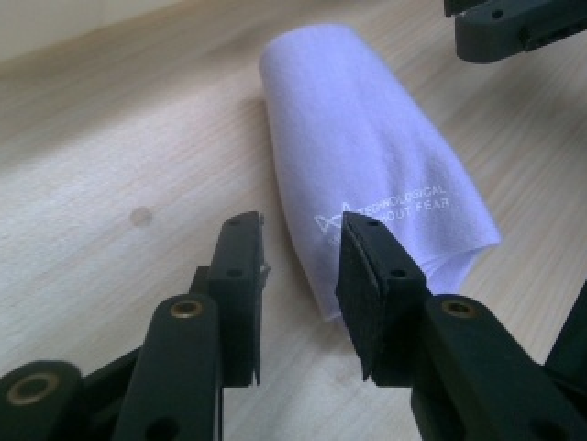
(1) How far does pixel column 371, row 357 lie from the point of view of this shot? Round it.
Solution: 8 cm.
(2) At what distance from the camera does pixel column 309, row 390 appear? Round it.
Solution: 13 cm.
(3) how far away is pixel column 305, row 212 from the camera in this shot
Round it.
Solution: 11 cm.
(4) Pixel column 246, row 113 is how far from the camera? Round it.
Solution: 14 cm.
